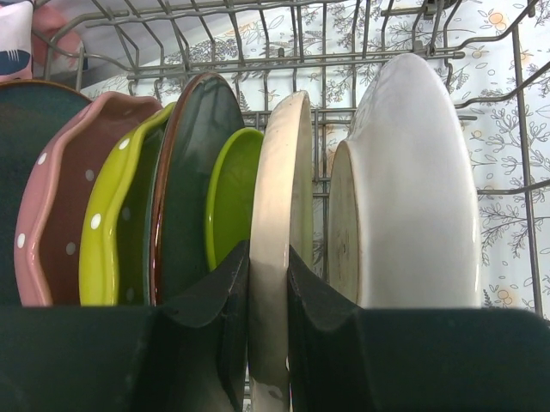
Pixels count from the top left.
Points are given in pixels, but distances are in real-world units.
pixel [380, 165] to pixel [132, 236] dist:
11.3 cm
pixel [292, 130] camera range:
12.3 cm
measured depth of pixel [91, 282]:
14.4 cm
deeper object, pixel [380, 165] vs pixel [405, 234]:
Pixel [380, 165]
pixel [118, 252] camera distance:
14.3 cm
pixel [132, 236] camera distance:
14.8 cm
